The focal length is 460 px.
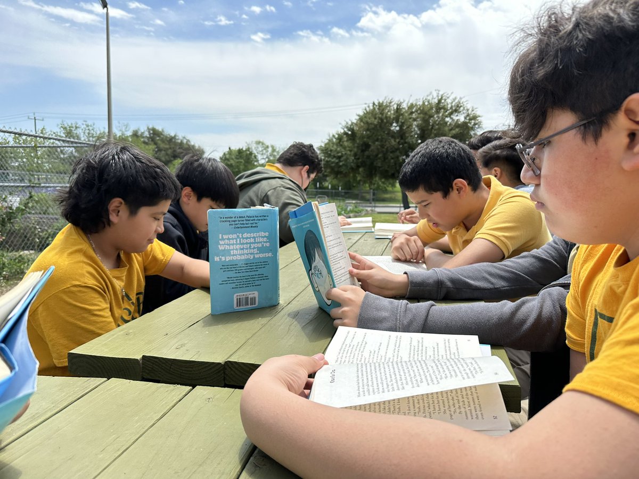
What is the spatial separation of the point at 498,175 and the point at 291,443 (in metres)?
3.63

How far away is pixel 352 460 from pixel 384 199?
30166 mm

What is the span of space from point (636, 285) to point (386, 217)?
14.1m

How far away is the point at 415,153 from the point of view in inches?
97.3

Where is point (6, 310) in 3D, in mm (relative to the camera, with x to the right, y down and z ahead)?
(-472, 107, 693)

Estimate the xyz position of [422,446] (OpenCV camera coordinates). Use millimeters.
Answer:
(131, 264, 586)

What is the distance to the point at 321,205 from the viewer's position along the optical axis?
148 cm

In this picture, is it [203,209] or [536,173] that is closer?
[536,173]

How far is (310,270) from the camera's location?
152cm

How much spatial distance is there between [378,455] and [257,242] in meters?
1.05

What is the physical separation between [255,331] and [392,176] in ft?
80.5

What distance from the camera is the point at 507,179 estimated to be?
12.6 feet

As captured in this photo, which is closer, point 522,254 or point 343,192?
point 522,254

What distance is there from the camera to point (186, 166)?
2.90 m

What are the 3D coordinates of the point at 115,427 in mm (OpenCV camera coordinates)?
(-373, 345, 843)

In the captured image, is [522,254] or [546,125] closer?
[546,125]

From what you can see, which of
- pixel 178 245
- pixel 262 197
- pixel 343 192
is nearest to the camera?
pixel 178 245

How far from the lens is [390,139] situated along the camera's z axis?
24641 millimetres

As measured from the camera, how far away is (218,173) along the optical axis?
2867 millimetres

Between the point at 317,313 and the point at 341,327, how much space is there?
0.26 meters

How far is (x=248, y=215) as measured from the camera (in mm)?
1531

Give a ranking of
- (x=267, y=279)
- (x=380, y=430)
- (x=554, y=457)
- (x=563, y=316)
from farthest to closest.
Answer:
1. (x=267, y=279)
2. (x=563, y=316)
3. (x=380, y=430)
4. (x=554, y=457)

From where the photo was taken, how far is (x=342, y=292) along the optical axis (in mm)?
1380
